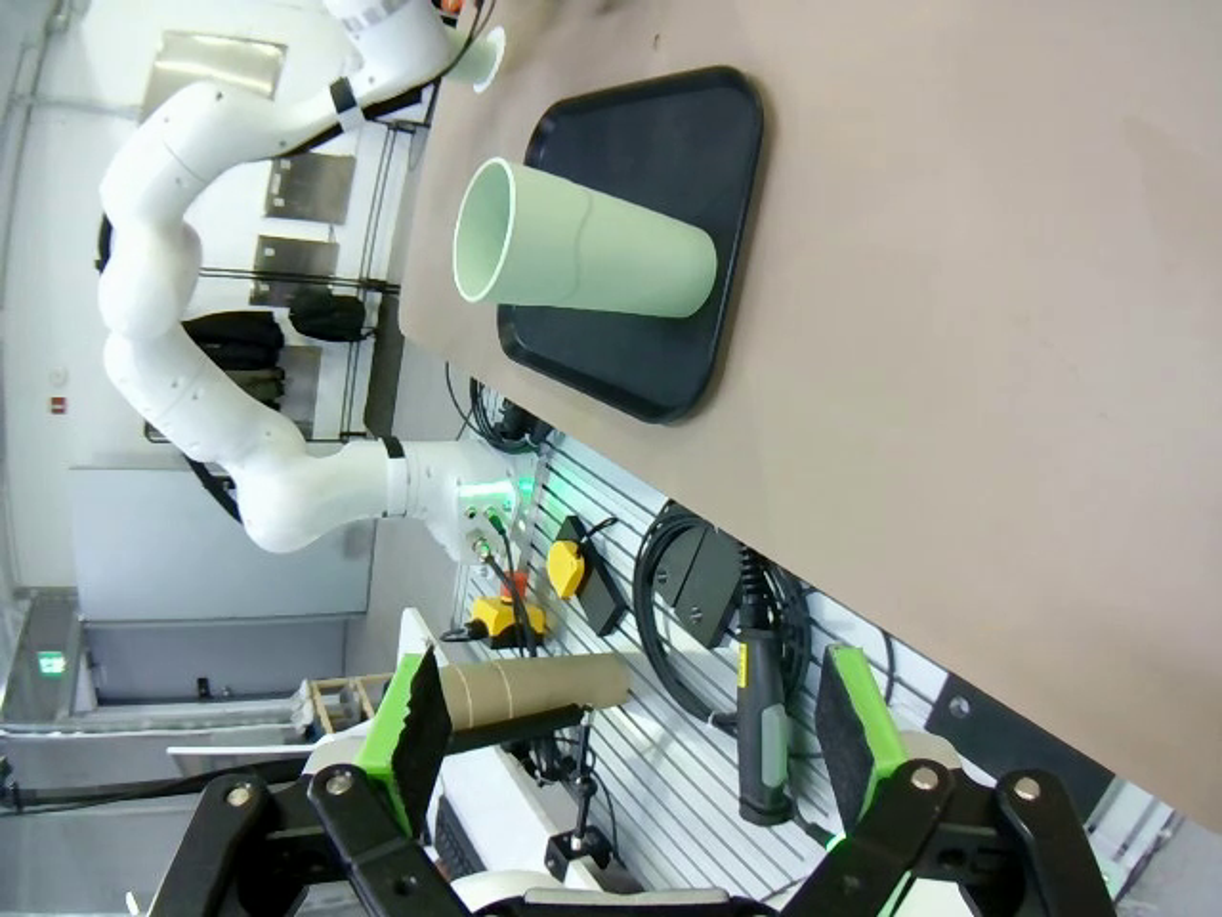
<question>I need the width of the matte tapered cup at pixel (541,239). Use millimeters.</question>
<answer>73 mm</answer>
